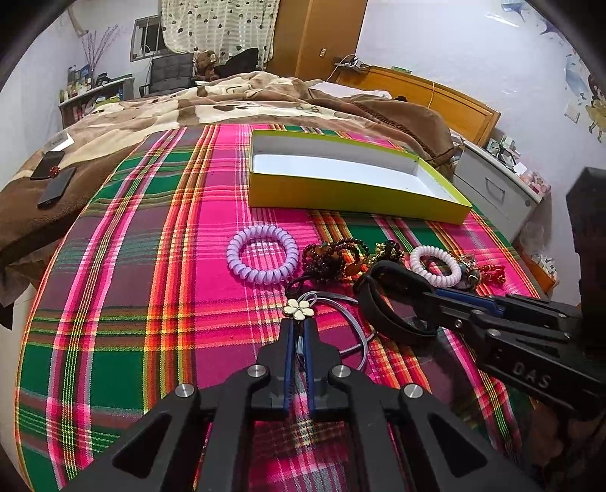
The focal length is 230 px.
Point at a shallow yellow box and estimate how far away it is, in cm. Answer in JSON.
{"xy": [297, 170], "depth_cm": 27.0}
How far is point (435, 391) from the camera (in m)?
0.11
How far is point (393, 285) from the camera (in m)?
0.16
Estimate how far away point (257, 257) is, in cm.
16.4
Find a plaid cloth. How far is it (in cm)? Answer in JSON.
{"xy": [139, 308], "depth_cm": 11.8}
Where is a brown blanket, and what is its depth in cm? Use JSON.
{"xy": [339, 115], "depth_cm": 87.7}
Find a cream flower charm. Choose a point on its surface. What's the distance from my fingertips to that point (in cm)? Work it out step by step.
Where the fingertips would meet: at (300, 325), depth ≈ 13.1 cm
Cream flower charm: at (299, 311), depth ≈ 12.5 cm
Ahead = object depth − fingertip depth = 12.5 − 13.1 = -0.6 cm
Right of the fingertips ≈ 0.0 cm
Down from the fingertips ≈ -0.9 cm
Distance = √(ahead² + right² + down²) = √((-0.6)² + 0.0² + (-0.9)²) = 1.1 cm
